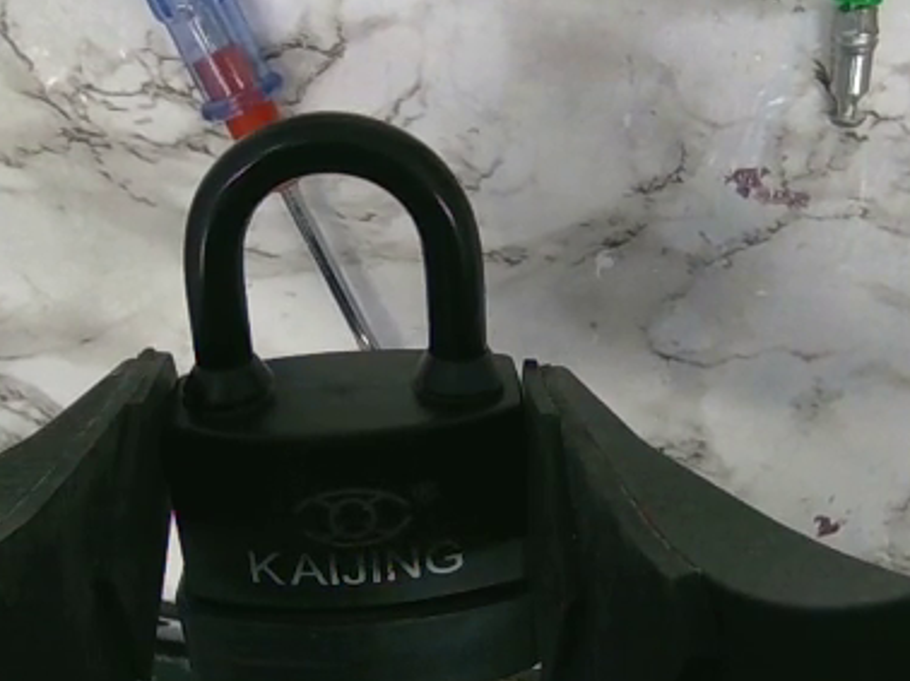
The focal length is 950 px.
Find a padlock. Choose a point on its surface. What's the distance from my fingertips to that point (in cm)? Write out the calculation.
Where the fingertips would meet: at (352, 386), depth ≈ 14.9 cm
Padlock: at (347, 484), depth ≈ 13.1 cm
Forward = object depth − fingertip depth = 13.1 − 14.9 = -1.8 cm
Right of the fingertips ≈ 0.0 cm
Down from the fingertips ≈ 1.1 cm
Distance = √(forward² + right² + down²) = √((-1.8)² + 0.0² + 1.1²) = 2.1 cm
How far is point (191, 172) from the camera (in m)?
0.28
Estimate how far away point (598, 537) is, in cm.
9.3
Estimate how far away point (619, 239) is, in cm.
28.2
